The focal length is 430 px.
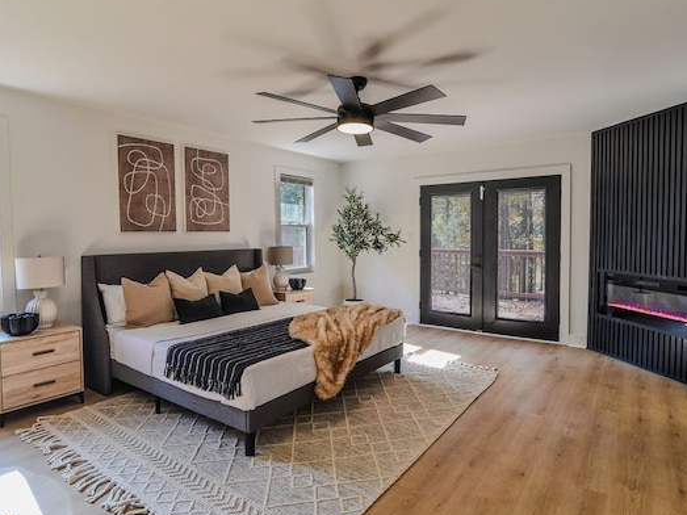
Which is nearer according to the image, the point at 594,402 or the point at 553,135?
the point at 594,402

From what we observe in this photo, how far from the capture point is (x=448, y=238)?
620cm

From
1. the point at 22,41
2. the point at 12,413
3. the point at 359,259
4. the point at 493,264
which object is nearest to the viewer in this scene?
the point at 22,41

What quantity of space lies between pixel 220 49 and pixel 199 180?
7.98 ft

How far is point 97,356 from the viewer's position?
3835 mm

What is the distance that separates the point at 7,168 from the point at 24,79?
29.4 inches

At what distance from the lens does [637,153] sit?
436 centimetres

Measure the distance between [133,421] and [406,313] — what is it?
426cm

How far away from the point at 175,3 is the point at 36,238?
260cm

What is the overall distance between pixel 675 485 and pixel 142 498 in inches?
116

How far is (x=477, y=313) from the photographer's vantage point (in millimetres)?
5961

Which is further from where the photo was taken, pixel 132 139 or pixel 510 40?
pixel 132 139

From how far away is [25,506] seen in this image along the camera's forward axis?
2281 mm

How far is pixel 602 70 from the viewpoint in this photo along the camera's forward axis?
316cm

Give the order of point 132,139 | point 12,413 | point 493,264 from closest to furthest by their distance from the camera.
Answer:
point 12,413, point 132,139, point 493,264

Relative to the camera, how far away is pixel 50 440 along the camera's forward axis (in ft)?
9.75

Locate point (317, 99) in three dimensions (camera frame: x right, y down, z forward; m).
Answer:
(-0.23, -1.41, 3.84)

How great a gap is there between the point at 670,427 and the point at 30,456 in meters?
4.40

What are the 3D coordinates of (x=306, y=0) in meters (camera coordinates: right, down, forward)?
(-0.19, -1.33, 2.25)

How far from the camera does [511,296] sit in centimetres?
568

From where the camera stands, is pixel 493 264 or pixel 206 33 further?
pixel 493 264

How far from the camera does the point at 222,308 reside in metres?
4.43

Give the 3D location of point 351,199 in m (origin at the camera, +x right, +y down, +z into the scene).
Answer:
(0.13, -0.91, 6.68)
